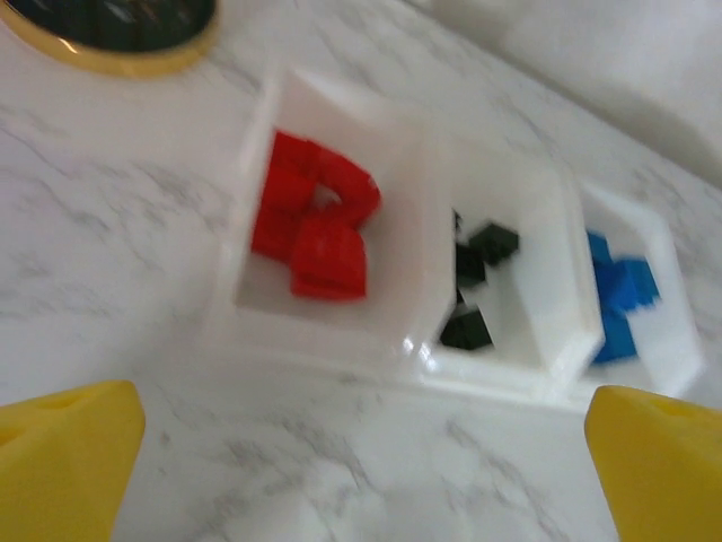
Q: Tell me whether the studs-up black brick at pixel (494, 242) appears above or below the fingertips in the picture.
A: above
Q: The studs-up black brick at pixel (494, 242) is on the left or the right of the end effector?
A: right
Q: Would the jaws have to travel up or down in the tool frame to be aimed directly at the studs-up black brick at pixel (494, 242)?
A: down
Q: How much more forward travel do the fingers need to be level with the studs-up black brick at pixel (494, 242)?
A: ~10.1 inches
